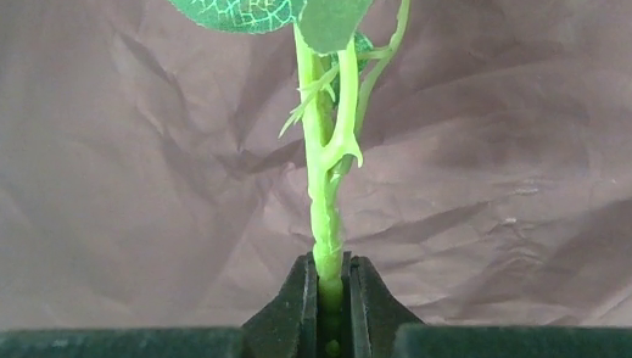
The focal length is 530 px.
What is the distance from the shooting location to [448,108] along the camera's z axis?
166 mm

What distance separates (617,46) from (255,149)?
125 mm

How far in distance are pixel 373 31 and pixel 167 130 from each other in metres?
0.094

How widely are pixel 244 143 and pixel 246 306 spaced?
7.9cm

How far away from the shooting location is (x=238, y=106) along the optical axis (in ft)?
0.637

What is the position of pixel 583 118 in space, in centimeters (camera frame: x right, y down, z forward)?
(8.0, -1.8, 15.2)

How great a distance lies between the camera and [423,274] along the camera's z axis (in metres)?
0.198

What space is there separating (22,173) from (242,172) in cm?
11.8

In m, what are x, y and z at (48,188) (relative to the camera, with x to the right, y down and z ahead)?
(-0.124, 0.004, 0.251)

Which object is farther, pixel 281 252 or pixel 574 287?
pixel 281 252

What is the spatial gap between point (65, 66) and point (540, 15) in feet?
0.590

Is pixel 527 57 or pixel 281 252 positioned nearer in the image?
pixel 527 57

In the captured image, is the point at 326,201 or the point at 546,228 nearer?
the point at 326,201

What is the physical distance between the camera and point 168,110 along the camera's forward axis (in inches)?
8.10

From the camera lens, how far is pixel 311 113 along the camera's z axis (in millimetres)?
111

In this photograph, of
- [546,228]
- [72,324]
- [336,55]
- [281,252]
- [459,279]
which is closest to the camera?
[336,55]

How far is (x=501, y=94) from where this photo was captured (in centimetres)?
15.8

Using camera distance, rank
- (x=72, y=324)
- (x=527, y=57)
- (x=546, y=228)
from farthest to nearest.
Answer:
1. (x=72, y=324)
2. (x=546, y=228)
3. (x=527, y=57)

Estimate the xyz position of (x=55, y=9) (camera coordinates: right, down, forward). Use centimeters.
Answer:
(-10.1, -6.6, 20.5)

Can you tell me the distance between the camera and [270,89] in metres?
0.186

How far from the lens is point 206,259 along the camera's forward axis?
0.235 m

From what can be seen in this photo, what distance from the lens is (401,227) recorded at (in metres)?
0.192

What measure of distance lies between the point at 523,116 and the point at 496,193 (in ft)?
0.092
